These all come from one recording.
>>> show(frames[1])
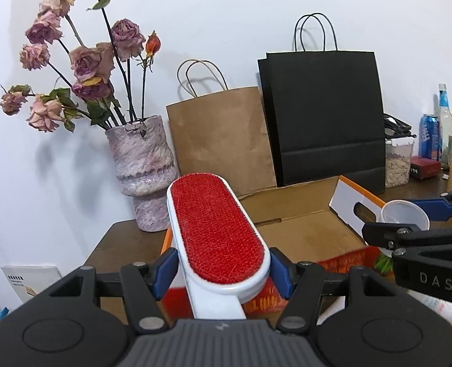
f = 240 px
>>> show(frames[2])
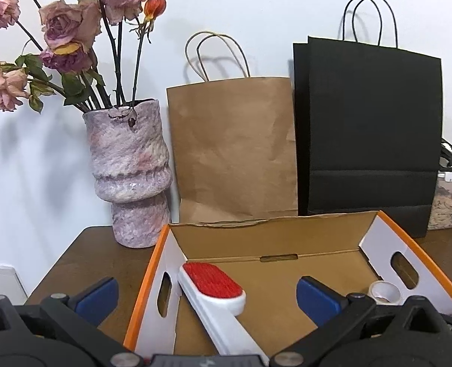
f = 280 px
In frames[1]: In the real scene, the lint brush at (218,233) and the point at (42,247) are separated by 837mm, point to point.
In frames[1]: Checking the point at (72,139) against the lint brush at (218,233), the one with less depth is the lint brush at (218,233).
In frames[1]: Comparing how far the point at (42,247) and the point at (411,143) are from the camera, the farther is the point at (42,247).
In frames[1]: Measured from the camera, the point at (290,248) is 372mm away.
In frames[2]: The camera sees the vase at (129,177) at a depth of 395mm.
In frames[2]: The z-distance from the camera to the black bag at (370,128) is 376mm.
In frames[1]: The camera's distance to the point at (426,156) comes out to 546mm.
